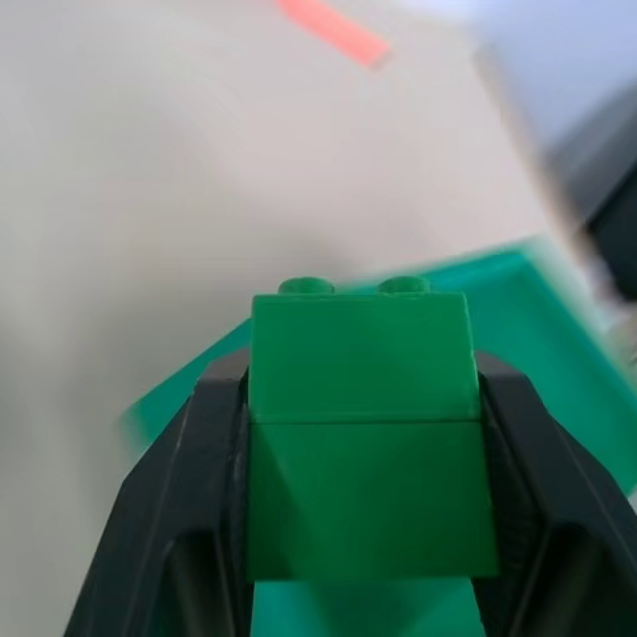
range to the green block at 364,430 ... 7.1 centimetres.
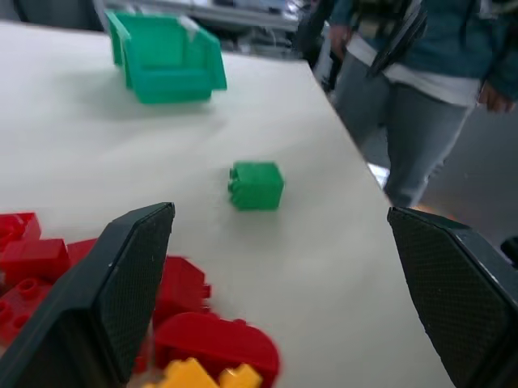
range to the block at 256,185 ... 26.2 centimetres.
